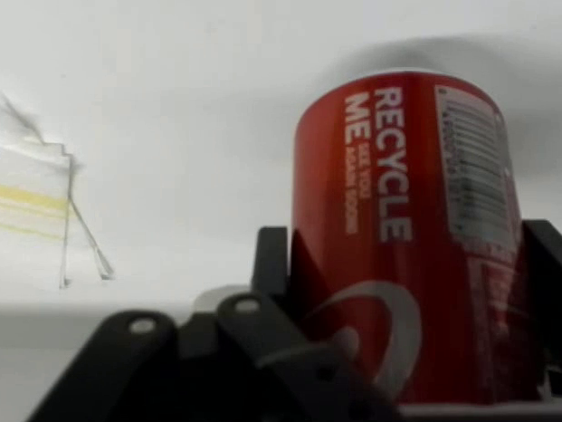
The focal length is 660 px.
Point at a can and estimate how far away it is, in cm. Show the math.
Pixel: (404, 167)
Edges: (291, 254), (521, 229)
Apparent span = sqrt((521 - 291)**2 + (254 - 229)**2) = 231 px
Physical span ~ 5.2 cm
Depth = focal length * physical span / apparent span = 660 * 5.2 / 231 = 14.9 cm
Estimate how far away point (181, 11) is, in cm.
18.3
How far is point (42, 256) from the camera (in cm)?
33.3
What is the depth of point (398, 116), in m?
0.15
